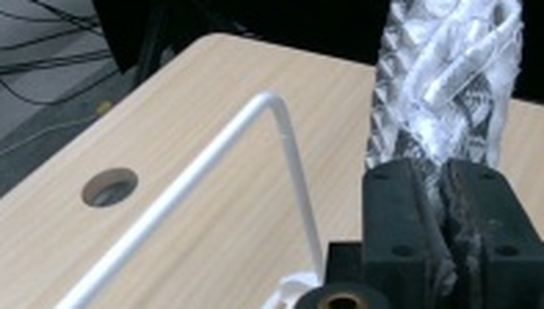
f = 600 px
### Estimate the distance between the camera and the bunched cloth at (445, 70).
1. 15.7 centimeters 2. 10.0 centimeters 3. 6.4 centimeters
1. 15.7 centimeters

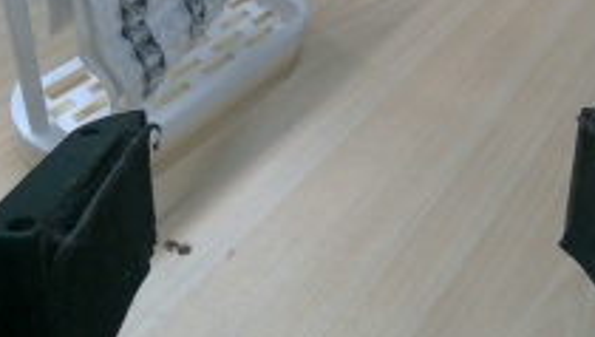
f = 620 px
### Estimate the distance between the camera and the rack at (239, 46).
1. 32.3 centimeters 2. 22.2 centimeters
1. 32.3 centimeters

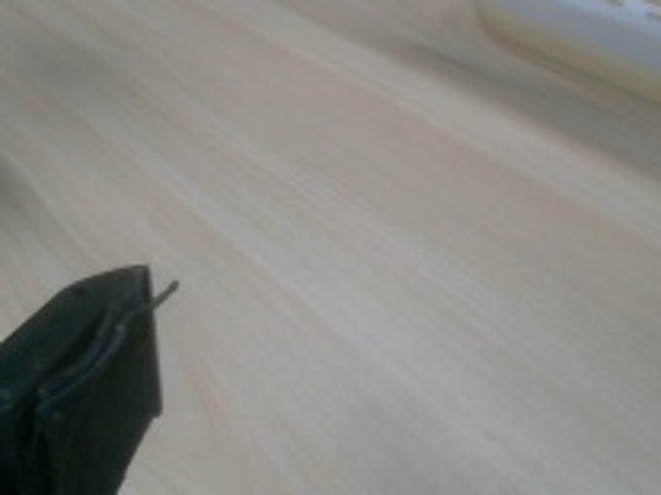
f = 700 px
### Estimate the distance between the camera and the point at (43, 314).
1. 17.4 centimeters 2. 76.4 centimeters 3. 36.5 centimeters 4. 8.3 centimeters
4. 8.3 centimeters

